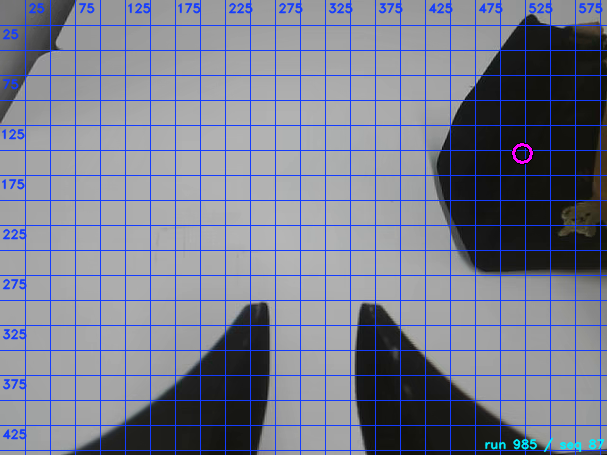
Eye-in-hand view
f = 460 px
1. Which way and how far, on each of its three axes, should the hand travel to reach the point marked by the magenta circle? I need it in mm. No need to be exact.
The point marked by the magenta circle is 126 mm right, 9 mm up and 176 mm forward.
